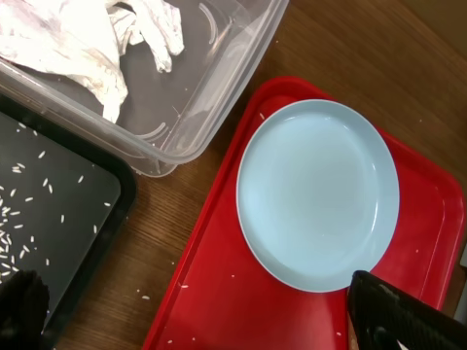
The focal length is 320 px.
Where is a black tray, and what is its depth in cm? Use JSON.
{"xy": [73, 158], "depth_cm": 25.8}
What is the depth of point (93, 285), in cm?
26.1
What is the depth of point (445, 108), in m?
0.387
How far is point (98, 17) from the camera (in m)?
0.243
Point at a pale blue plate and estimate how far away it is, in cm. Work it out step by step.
Position in the image: (317, 186)
Edges: (317, 100), (317, 291)
Span in pixels = 291 − 100 = 191 px
True span ≈ 18.5 cm
Distance = focal length × true span ÷ span in pixels = 320 × 18.5 ÷ 191 = 31.0 cm
